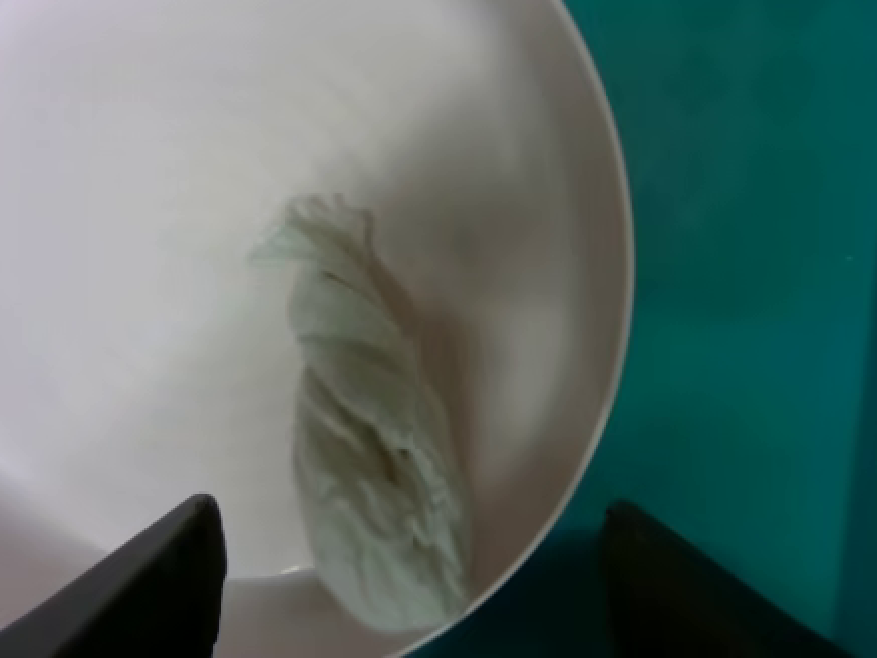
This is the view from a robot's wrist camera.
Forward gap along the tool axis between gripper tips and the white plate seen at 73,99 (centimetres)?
It's 7.7 centimetres.

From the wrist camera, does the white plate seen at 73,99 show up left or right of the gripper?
Left, no doubt.

